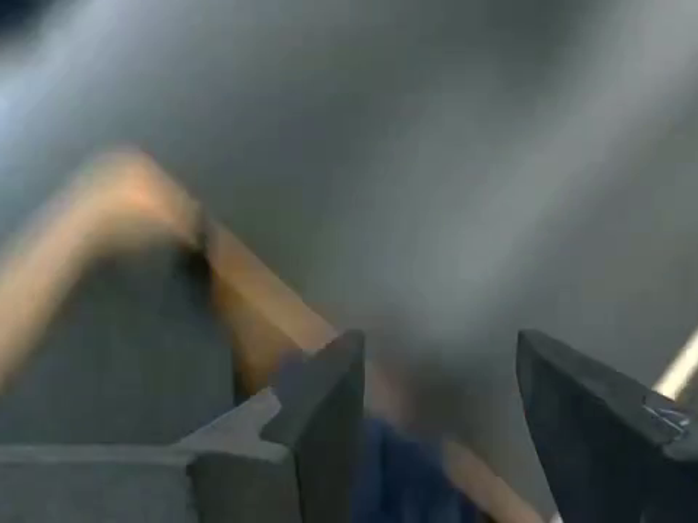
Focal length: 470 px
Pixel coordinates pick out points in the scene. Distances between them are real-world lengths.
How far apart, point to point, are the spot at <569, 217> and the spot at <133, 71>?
About 0.274 m.

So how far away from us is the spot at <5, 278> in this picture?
About 0.232 m.

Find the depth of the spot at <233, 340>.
About 0.215 m.

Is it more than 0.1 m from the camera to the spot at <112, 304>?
Yes.

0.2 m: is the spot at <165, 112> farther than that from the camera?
Yes.

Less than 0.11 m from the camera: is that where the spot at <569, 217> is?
No.

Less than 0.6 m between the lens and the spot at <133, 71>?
Yes.

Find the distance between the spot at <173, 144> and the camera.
About 0.290 m.

